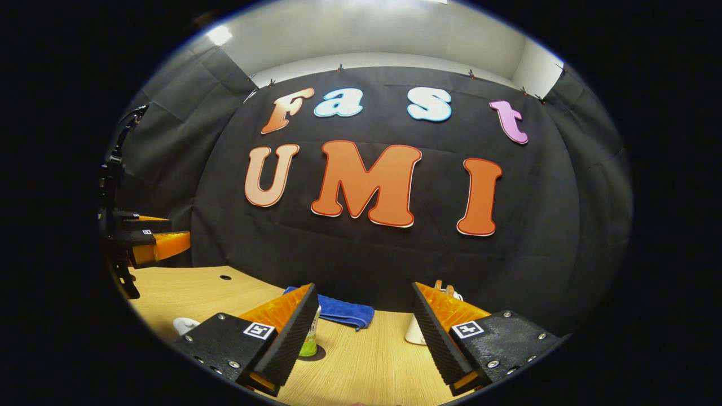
Input: Am I right that the spot at (376,308) is closer to the camera than the spot at (232,270), or not?
Output: yes
Input: Find the distance between the spot at (266,89) and the spot at (376,308). I need it in centimetres. Leave out the unit.
Output: 163.0
Input: camera distance: the spot at (266,89) less than the spot at (472,286)?
Output: no
